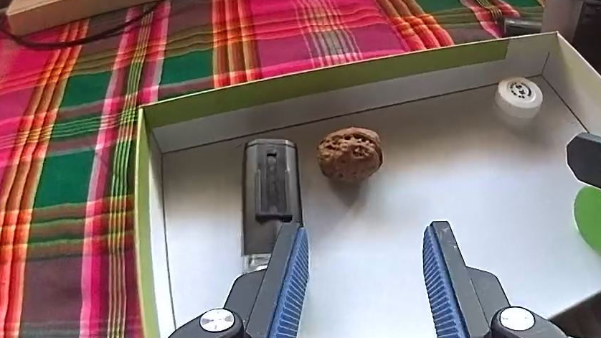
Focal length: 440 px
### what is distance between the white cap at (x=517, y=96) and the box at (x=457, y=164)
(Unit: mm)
52

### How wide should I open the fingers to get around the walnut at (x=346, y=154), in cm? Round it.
3

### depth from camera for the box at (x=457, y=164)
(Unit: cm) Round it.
22

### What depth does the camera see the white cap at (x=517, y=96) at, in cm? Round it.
23

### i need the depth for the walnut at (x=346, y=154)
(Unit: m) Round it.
0.20

